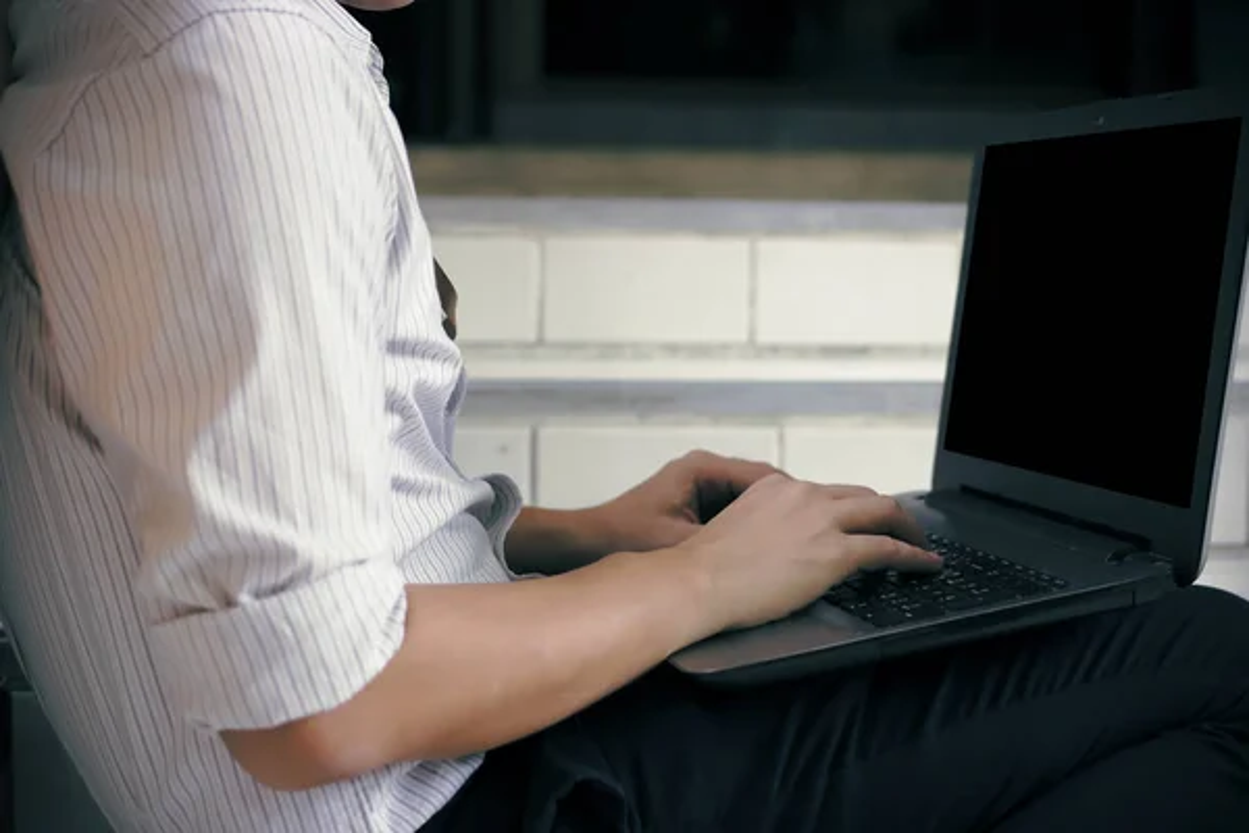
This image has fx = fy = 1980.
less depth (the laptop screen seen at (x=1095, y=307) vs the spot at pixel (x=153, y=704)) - The spot at pixel (x=153, y=704).
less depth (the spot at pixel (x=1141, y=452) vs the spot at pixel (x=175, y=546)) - The spot at pixel (x=175, y=546).
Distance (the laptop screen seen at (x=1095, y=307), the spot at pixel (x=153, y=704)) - 56 cm.
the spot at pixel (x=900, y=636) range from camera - 84 cm.
